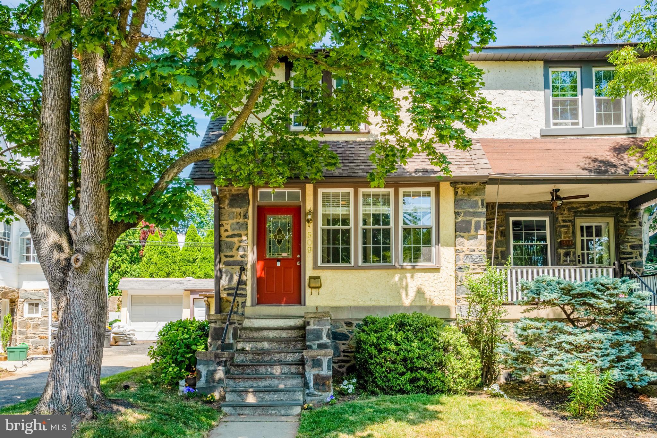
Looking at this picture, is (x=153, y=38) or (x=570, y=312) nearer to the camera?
(x=153, y=38)

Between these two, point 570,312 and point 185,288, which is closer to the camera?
point 570,312

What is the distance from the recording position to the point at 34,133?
8898mm

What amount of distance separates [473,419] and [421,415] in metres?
0.70

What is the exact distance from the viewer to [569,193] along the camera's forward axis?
11.5m

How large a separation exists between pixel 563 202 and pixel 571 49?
3.42 metres

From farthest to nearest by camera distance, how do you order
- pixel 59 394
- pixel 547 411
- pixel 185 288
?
pixel 185 288
pixel 547 411
pixel 59 394

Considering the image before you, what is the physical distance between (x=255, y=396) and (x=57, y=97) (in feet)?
17.5

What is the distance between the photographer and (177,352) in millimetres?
9133

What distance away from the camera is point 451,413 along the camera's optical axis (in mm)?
7215

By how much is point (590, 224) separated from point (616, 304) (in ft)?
13.0

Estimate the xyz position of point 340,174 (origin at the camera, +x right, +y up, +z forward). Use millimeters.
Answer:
(232, 885, 10109)

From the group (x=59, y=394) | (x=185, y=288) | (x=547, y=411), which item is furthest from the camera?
(x=185, y=288)

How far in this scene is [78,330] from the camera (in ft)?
21.4

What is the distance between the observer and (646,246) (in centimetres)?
1222

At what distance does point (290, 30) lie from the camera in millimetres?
5676

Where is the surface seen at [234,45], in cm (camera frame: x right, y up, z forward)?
(-109, 200, 586)

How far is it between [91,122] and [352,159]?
509 centimetres

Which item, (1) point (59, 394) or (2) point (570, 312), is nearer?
(1) point (59, 394)

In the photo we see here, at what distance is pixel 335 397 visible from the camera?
8.46 m

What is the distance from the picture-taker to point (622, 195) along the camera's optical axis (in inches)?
448

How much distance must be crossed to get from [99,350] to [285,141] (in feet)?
15.6

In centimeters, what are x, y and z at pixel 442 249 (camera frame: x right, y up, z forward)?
(228, -62, 1021)
